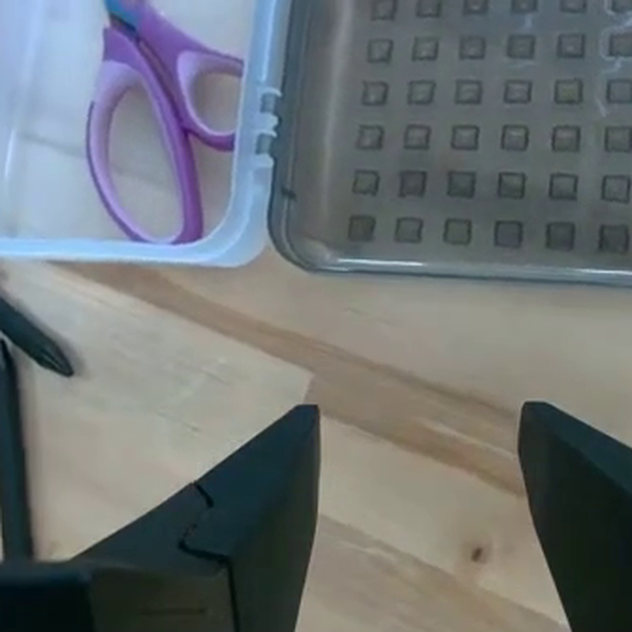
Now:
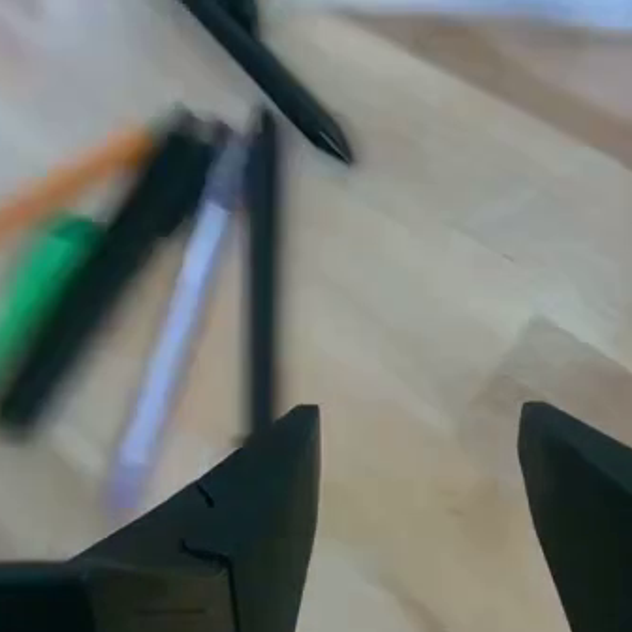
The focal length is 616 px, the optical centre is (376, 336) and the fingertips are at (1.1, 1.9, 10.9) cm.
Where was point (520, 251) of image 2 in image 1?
[201, 422]
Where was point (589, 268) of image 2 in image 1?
[250, 426]
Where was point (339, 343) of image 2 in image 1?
[79, 516]
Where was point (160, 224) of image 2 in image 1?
out of view
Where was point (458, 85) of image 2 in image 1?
[145, 307]
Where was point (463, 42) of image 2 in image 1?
[143, 277]
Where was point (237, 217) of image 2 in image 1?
out of view
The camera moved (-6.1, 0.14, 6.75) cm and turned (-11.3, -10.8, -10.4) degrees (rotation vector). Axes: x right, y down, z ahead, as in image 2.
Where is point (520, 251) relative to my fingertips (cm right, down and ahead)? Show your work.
In image 1: (201, 422)
Lens distortion: small
Without the rotation = (201, 422) rotated by (11.3, 10.8, 10.4) degrees = (320, 278)
Disparity in x = 320 − 520 = -200 px
Pixels from centre = 320 − 376 = -56 px
Depth = (focal length × move right − pixels from centre × move ahead) ÷ disparity = (616 × (-6.1) − (-56) × 6.75) ÷ (-200) = (-3757.6 − (-378)) ÷ (-200) = -3379.6 ÷ (-200) = 16.9 cm
Right of the camera = (x − centre x) × depth ÷ focal length = (520 − 376) × 16.9 ÷ 616 = 4.0 cm
Down from the camera = (y − centre y) × depth ÷ focal length = (251 − 336) × 16.9 ÷ 616 = -2.3 cm
Offset = (right, down, depth) − fingertips = (4.0, -2.3, 16.9) − (1.1, 1.9, 10.9) = (2.9, -4.2, 6.0) cm
Between the fingers? no
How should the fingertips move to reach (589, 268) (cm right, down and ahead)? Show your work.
In image 1: (250, 426)
Lens distortion: small
Without the rotation = (250, 426) rotated by (11.3, 10.8, 10.4) degrees = (365, 290)
Disparity in x = 365 − 589 = -224 px
Pixels from centre = 365 − 376 = -11 px
Depth = (focal length × move right − pixels from centre × move ahead) ÷ disparity = (616 × (-6.1) − (-11) × 6.75) ÷ (-224) = (-3757.6 − (-74.25)) ÷ (-224) = -3683.35 ÷ (-224) = 16.4 cm
Right of the camera = (x − centre x) × depth ÷ focal length = (589 − 376) × 16.4 ÷ 616 = 5.7 cm
Down from the camera = (y − centre y) × depth ÷ focal length = (268 − 336) × 16.4 ÷ 616 = -1.8 cm
Offset = (right, down, depth) − fingertips = (5.7, -1.8, 16.4) − (1.1, 1.9, 10.9) = (4.6, -3.7, 5.5) cm
Between the fingers? no
